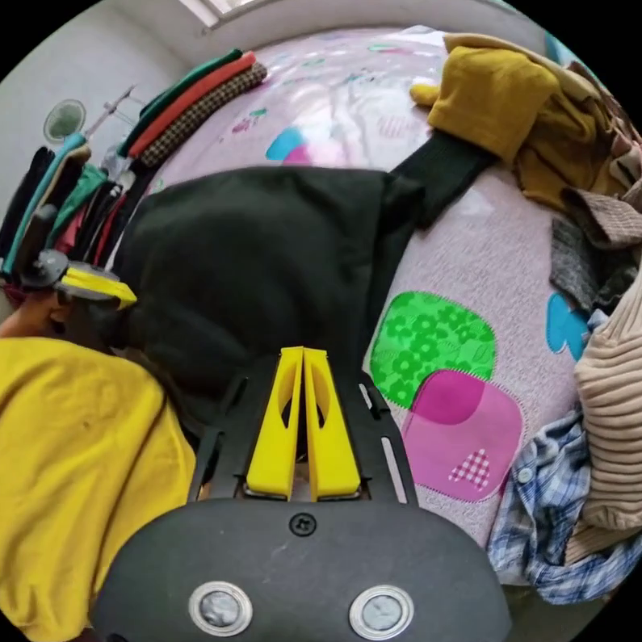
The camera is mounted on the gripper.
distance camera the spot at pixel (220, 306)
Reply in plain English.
The depth of the spot at pixel (220, 306) is 244 mm.
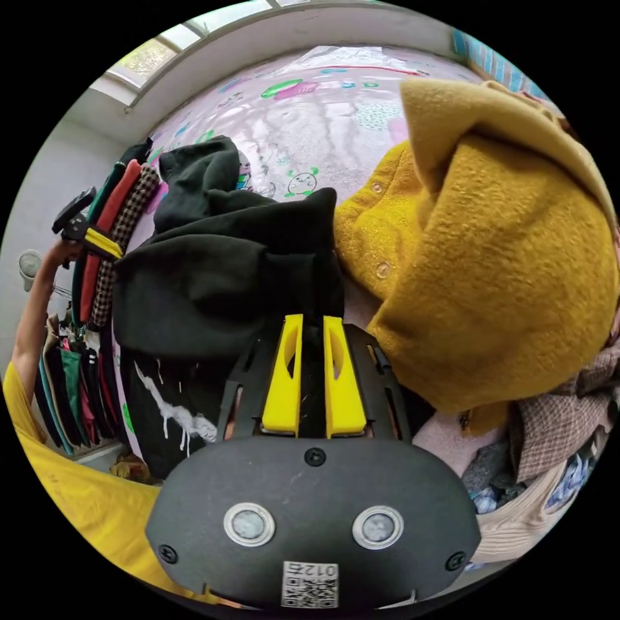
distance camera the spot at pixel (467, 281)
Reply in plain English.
The depth of the spot at pixel (467, 281) is 70 mm.
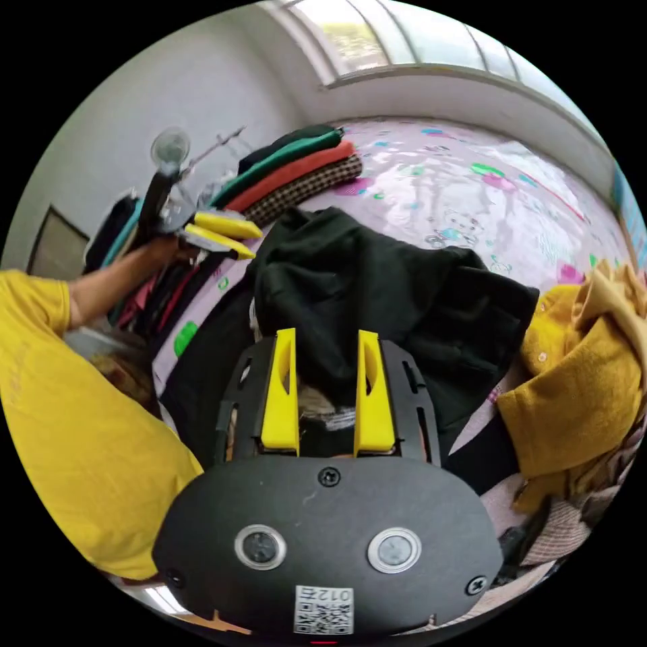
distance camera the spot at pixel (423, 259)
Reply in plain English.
The depth of the spot at pixel (423, 259) is 264 mm.
